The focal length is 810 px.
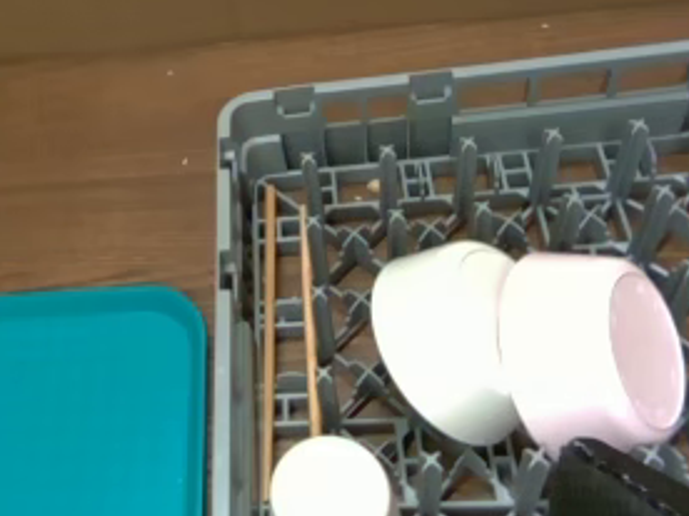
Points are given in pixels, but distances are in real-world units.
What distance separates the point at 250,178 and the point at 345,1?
20.7 centimetres

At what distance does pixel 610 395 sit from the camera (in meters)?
0.438

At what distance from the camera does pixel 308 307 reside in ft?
1.849

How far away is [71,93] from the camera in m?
0.741

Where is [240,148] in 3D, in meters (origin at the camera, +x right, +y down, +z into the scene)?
(-0.076, -0.081, 0.593)

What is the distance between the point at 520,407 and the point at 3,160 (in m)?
0.496

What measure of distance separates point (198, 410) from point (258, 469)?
65mm

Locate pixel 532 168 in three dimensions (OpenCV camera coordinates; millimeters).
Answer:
(126, -63, 596)

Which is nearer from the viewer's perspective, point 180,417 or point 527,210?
point 180,417

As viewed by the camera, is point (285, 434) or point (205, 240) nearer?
point (285, 434)

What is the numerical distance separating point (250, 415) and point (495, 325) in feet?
0.521

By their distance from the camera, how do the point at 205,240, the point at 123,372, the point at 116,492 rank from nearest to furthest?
the point at 116,492
the point at 123,372
the point at 205,240

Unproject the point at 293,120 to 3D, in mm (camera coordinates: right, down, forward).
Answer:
(-38, -102, 603)

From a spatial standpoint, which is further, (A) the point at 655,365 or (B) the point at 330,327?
(B) the point at 330,327

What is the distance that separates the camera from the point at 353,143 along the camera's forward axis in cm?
62.9

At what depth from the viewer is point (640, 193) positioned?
623 mm

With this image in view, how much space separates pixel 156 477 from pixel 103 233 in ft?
0.698

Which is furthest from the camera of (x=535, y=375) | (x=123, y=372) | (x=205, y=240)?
(x=205, y=240)

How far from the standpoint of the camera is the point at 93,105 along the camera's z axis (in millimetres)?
730

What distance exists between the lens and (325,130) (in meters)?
0.614

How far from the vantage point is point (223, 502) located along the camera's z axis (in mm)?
429

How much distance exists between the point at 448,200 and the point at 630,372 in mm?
210

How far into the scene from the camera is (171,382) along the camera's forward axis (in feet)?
1.888
